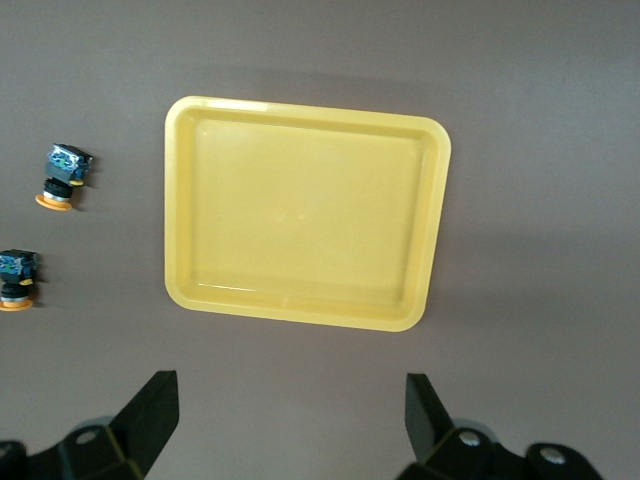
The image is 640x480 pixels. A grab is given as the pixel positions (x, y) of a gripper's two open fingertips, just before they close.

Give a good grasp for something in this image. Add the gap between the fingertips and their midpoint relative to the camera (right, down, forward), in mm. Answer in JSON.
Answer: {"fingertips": [[67, 212], [85, 147]], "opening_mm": 90, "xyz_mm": [-317, -78, 494]}

